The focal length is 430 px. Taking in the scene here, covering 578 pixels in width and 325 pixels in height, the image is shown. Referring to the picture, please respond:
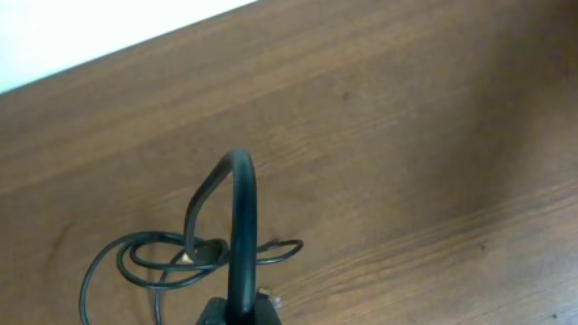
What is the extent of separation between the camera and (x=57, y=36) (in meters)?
0.524

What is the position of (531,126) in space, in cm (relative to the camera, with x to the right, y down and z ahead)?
(29.9, -4.4, 55.7)

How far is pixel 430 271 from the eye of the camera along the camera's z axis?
0.492 m

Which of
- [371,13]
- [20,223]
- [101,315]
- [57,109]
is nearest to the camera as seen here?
[101,315]

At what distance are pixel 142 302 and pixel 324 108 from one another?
1.075 feet

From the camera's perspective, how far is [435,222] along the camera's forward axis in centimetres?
51.2

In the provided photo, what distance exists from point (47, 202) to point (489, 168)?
0.549 meters

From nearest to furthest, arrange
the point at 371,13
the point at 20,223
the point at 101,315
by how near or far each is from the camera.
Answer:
the point at 101,315
the point at 20,223
the point at 371,13

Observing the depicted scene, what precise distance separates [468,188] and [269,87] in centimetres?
27.7

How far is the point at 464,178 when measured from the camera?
531 mm

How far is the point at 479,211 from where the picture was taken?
1.698 ft

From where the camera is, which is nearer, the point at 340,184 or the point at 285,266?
the point at 285,266

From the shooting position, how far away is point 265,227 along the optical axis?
0.506 metres

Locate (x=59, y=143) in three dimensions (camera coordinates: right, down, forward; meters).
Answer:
(-0.306, -0.026, 0.540)

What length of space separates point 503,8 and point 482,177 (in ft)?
0.841

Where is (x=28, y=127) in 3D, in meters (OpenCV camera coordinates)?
(-0.355, -0.048, 0.547)

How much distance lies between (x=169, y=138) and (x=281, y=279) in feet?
0.751

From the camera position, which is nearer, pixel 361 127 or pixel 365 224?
pixel 365 224

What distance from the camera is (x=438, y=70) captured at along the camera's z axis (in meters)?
0.584

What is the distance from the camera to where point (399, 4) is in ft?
2.040

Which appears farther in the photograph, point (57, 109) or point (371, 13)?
point (371, 13)

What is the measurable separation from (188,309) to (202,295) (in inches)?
0.89

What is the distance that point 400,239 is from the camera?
1.655ft
